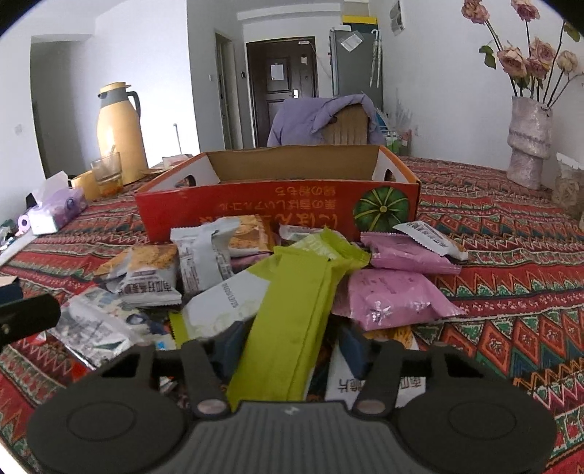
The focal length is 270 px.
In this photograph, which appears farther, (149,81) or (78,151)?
(78,151)

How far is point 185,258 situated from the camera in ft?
0.664

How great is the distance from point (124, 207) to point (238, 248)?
392 millimetres

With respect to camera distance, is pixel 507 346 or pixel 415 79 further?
pixel 415 79

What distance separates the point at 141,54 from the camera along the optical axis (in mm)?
1941

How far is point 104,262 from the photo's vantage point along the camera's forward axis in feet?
0.966

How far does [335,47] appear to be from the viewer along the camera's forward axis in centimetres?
225.8

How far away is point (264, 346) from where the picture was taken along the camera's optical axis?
0.410 ft

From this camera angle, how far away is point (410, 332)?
17.2 centimetres

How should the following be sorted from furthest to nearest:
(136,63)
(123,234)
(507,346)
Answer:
1. (136,63)
2. (123,234)
3. (507,346)

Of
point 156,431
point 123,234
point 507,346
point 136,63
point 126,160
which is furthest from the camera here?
point 136,63

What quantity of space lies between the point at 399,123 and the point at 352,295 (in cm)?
242.2

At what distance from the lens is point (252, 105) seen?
164.91 inches

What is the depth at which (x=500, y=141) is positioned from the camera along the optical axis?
2.378 ft

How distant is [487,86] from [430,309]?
3.804 ft

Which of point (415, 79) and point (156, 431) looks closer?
point (156, 431)

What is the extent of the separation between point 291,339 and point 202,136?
307.7 centimetres

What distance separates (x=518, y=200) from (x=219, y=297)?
0.579 metres

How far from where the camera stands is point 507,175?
0.541 metres

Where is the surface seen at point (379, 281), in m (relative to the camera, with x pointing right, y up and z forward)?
(0.061, -0.013, 0.185)

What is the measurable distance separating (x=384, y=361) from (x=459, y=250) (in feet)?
0.684

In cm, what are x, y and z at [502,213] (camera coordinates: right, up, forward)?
(33.8, 8.1, 33.7)

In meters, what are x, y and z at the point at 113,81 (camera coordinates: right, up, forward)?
(-2.089, 2.126, 2.086)
